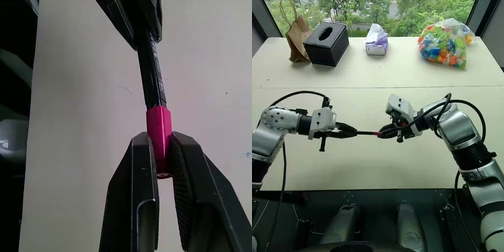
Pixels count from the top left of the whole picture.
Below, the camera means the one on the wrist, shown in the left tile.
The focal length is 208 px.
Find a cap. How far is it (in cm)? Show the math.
Position in the image: (158, 137)
Opposite edges: (157, 105), (162, 178)
Size in pixels = √((162 - 157)² + (178 - 105)²) = 73 px
Actual size ≈ 3.3 cm
Distance = focal length · actual size / size in pixels = 208 · 3.3 / 73 = 9.4 cm
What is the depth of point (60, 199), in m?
0.16
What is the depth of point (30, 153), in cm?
19.2
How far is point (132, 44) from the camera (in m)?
0.11
